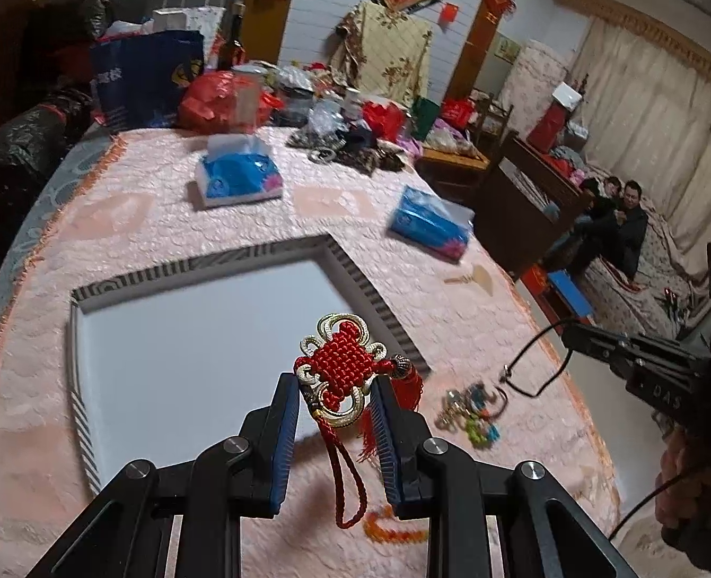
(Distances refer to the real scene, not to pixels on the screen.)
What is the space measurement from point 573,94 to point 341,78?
2.381m

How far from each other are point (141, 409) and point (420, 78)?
3322 millimetres

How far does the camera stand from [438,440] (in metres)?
0.080

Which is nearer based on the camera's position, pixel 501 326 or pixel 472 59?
pixel 501 326

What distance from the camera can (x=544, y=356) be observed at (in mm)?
443

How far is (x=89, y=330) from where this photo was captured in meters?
0.264

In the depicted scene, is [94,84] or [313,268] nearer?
[313,268]

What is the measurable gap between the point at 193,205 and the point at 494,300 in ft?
1.644

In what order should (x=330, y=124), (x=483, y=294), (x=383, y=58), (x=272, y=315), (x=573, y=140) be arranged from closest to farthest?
(x=272, y=315), (x=483, y=294), (x=330, y=124), (x=383, y=58), (x=573, y=140)

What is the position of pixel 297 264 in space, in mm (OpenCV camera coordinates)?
(-75, -33, 420)

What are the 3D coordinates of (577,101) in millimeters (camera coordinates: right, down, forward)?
(2308, -1955, 2371)

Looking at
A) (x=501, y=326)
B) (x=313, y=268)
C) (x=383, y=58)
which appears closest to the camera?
(x=313, y=268)

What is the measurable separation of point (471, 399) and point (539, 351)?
0.187 m

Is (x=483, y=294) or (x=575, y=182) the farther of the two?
(x=575, y=182)

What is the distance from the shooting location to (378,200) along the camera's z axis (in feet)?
1.991

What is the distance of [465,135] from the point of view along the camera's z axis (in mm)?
2540

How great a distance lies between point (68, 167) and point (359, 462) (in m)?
0.763

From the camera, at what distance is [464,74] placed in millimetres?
2860

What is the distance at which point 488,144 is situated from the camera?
122.52 inches

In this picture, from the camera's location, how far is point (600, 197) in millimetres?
2083

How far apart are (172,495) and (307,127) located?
76.9 cm

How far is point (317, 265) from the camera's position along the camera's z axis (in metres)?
0.428

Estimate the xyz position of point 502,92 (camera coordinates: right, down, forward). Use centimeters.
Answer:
(169.0, -222.2, 293.6)
